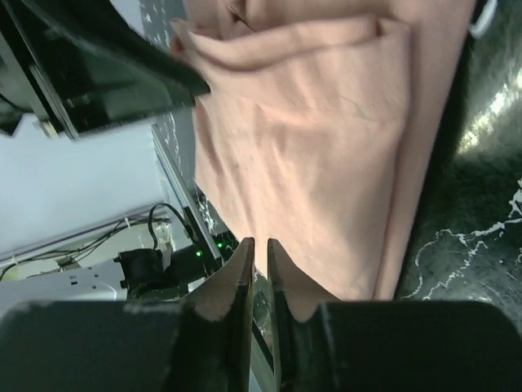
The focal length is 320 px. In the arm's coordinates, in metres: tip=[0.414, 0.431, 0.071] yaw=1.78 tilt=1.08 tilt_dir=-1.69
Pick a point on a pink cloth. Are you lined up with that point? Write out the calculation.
Pink cloth: at (310, 148)
Going straight down, the gripper lands at: (317, 219)
Offset right in the image ≈ -0.013 m
Offset up in the image ≈ 0.033 m
Image right, in the arm's axes = (cos(yaw), sin(yaw)) = (cos(1.78), sin(1.78)) = (-0.208, 0.978)
Image up, in the arm's axes = (-sin(yaw), cos(yaw)) = (-0.978, -0.208)
Move = offset right · image right + offset up · image up = -0.013 · (-0.208, 0.978) + 0.033 · (-0.978, -0.208) = (-0.030, -0.020) m
Goal = tip + move = (0.414, 0.431) + (-0.030, -0.020) = (0.384, 0.411) m
Length of the move = √((-0.030)² + (-0.020)²) = 0.036 m
Lined up (within 0.02 m)? 0.036 ≥ 0.02, so no
